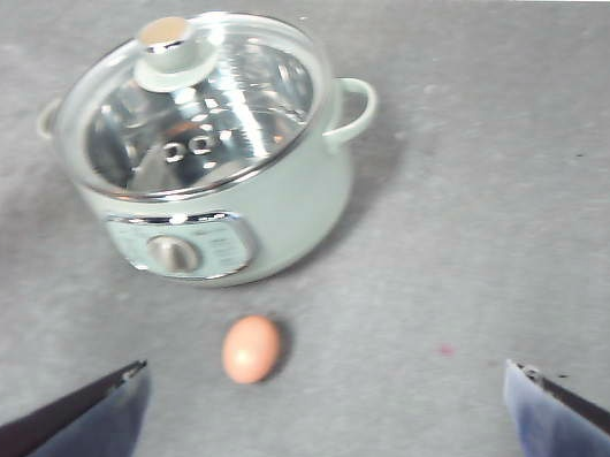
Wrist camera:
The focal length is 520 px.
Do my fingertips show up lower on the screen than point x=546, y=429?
No

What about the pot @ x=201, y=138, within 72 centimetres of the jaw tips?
Yes

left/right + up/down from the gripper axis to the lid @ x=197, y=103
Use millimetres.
Left 137 millimetres / up 45 millimetres

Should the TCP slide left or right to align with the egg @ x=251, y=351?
Left

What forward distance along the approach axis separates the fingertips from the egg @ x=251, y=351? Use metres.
0.246 metres

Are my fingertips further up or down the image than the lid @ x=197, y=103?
Down

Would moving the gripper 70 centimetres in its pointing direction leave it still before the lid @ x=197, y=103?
No

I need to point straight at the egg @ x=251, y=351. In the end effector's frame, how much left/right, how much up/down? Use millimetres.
Left 70 millimetres / down 133 millimetres

